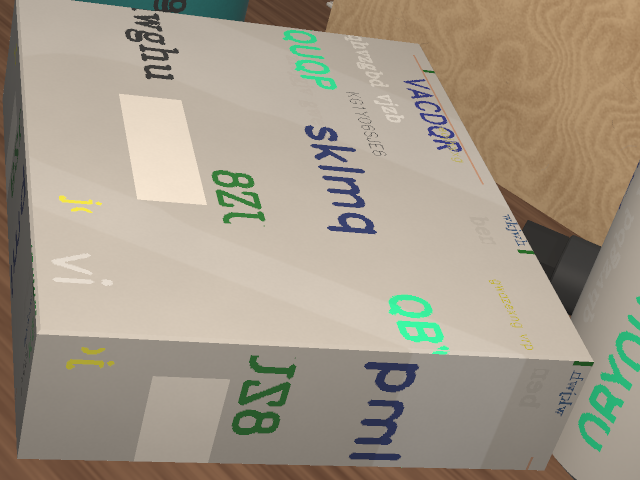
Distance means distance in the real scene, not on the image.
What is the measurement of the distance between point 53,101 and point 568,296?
0.557ft

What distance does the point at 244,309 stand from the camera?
326mm

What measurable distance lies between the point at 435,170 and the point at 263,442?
110 millimetres

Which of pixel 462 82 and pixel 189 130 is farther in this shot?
pixel 462 82

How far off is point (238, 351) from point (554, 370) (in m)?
0.084

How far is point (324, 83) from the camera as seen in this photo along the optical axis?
1.423ft

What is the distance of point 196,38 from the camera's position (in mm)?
438

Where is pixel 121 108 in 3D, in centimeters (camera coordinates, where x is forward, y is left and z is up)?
(39.0, 5.8, 3.8)

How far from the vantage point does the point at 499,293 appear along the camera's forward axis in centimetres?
35.8

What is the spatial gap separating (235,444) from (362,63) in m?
0.165

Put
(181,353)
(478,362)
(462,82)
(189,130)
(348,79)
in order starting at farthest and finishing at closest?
1. (462,82)
2. (348,79)
3. (189,130)
4. (478,362)
5. (181,353)

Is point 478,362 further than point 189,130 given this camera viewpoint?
No

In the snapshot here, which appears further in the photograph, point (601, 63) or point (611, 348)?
point (601, 63)

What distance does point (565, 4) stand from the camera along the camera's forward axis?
17.68 inches

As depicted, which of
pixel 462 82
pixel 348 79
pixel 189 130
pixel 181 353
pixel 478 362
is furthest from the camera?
pixel 462 82

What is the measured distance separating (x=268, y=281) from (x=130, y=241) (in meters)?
0.036

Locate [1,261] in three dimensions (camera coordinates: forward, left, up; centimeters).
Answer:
(38.5, 9.1, -0.6)

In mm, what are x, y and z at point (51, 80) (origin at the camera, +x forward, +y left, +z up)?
(393, 79, 47)

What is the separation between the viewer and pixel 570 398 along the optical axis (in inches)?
13.81

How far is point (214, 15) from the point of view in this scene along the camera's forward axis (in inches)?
18.78

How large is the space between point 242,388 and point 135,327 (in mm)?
32

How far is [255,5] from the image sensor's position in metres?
0.567

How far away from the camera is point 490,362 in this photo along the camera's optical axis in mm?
337
